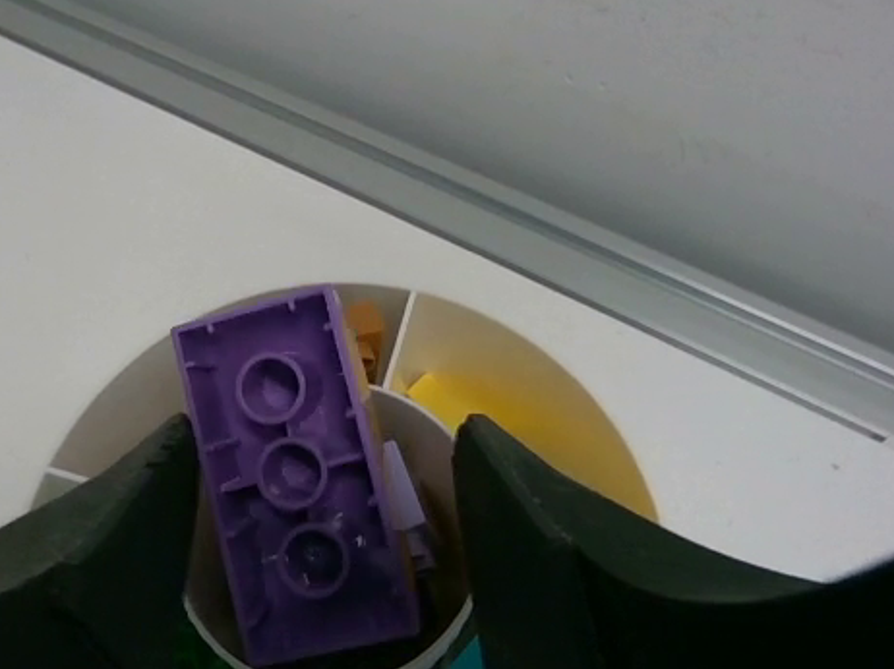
Which side of the yellow brick near column 453, row 399, right or left in the camera view, faces away from the purple brick near column 295, row 476?
Answer:
Right
With the camera turning leftward, would whatever is at the centre of the current view leave the shot earlier or later than the purple brick near column 295, row 476?
Answer:
Earlier
In a depth visualization where nearer surfaces are drawn brighter, which would appear darker, the yellow brick near column 453, row 399 or the purple brick near column 295, row 476?
Answer:
The yellow brick
